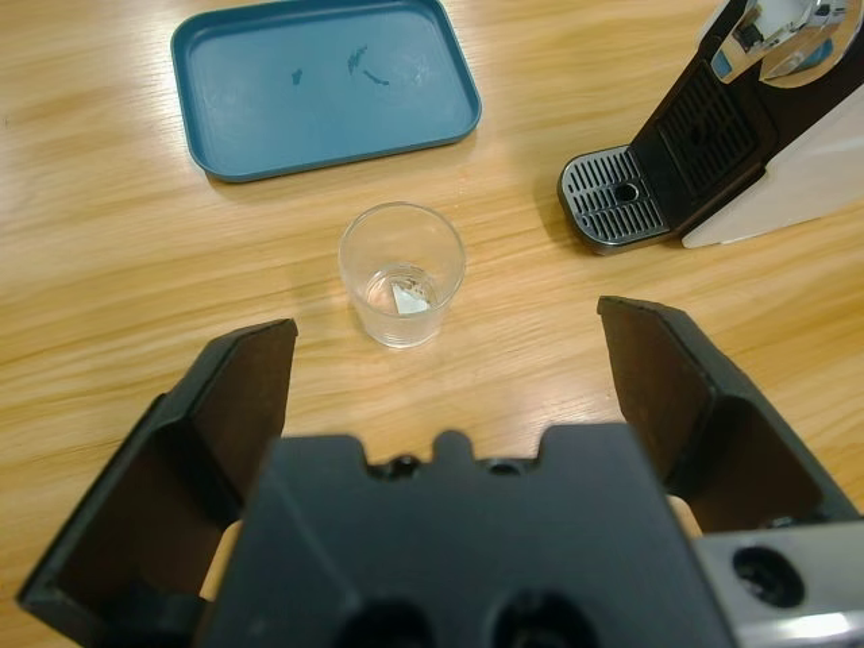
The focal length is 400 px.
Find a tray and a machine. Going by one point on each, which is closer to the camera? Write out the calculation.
Tray: at (301, 84), depth: about 34.1 cm
Machine: at (751, 147), depth: about 23.9 cm
Compare the depths: 23.9 < 34.1
Answer: machine
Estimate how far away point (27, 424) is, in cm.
25.7
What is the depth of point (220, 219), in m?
0.306
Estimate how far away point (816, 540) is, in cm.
4.9
